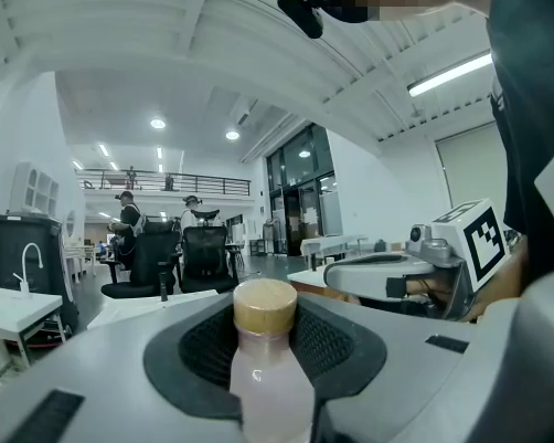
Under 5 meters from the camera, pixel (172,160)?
No
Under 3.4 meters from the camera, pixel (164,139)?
No
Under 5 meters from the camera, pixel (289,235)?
No
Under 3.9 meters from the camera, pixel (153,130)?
No
